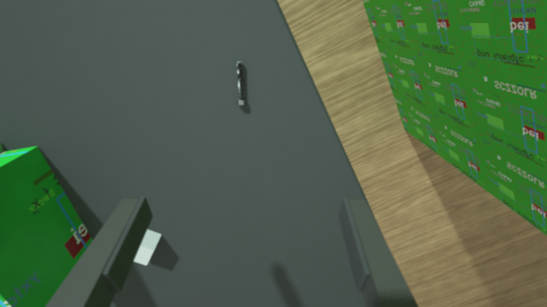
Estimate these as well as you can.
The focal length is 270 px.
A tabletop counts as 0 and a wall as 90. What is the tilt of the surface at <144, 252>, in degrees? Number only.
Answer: 1
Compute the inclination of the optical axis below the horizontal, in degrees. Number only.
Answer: 64
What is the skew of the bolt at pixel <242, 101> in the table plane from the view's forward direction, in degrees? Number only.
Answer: 5
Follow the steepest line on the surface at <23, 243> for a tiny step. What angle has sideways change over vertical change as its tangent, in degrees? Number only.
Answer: 0
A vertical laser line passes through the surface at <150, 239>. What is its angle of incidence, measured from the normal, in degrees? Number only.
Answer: 90
